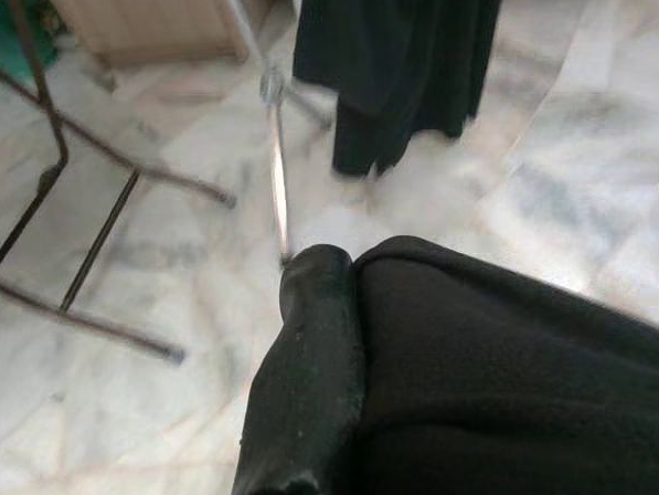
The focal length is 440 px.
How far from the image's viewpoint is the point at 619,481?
0.215ft

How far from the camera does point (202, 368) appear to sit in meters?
0.898

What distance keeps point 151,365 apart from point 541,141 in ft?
3.436

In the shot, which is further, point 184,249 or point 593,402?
point 184,249

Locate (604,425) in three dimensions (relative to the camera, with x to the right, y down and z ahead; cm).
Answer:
(4.6, 3.0, 7.4)

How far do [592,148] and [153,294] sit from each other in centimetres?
108.9

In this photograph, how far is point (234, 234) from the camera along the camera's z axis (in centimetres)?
107.8

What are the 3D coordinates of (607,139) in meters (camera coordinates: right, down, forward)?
(0.667, -0.258, 1.066)

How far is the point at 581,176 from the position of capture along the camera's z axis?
101.9 cm

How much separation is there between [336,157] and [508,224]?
1.446ft

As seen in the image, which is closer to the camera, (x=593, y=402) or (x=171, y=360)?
(x=593, y=402)

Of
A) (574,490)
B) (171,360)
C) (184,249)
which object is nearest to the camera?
(574,490)

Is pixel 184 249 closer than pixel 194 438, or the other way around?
pixel 194 438

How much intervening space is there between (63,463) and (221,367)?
348 mm

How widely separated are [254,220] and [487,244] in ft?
1.795

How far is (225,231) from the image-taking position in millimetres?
1089

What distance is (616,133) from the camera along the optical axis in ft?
3.525

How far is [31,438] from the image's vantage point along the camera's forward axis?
86.5cm

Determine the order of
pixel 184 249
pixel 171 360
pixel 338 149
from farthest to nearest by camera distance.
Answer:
pixel 184 249
pixel 171 360
pixel 338 149

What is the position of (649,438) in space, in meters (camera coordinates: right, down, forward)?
(0.052, 0.031, 0.072)

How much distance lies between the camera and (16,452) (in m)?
0.853

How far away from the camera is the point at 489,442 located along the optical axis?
0.075 meters
